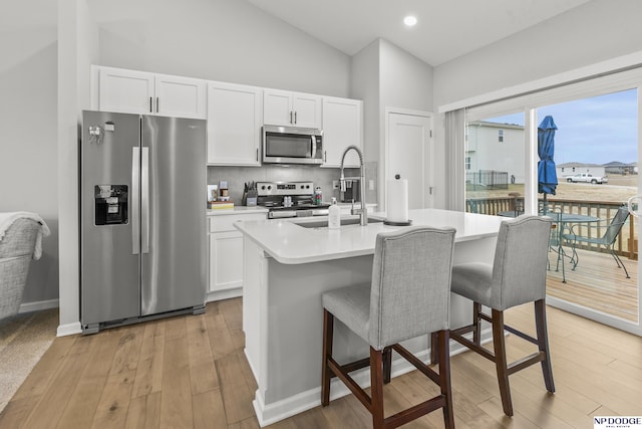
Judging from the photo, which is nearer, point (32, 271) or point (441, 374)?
point (441, 374)

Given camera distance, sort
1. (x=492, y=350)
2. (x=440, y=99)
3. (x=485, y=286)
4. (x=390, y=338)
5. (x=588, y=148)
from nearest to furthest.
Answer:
(x=390, y=338) → (x=485, y=286) → (x=492, y=350) → (x=588, y=148) → (x=440, y=99)

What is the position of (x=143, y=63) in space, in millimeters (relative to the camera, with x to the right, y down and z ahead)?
(-1921, -1633, 3549)

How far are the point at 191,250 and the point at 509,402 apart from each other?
2.53 m

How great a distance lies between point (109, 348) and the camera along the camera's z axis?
236 centimetres

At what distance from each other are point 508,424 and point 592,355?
45.3 inches

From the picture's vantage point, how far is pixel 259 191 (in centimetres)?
396

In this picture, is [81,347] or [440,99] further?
[440,99]

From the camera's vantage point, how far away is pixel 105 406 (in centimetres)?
174

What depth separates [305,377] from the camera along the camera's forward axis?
1721 millimetres

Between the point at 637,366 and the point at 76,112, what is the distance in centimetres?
438

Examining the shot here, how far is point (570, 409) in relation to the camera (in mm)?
1700

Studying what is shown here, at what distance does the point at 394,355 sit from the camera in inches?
79.4

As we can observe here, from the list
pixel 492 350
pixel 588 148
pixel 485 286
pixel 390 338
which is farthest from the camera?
pixel 588 148

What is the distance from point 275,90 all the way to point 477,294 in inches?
121

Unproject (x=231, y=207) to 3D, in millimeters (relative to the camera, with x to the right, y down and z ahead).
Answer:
(-944, -74, 3438)

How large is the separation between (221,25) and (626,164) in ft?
14.1

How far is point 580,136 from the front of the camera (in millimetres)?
2949

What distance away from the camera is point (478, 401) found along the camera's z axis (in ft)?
5.80

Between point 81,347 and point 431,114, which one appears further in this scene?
point 431,114

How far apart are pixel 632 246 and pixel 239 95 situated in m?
3.91

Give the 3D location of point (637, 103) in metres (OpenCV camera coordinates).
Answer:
(2.46, -0.86, 2.54)

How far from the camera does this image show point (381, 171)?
4.13 meters
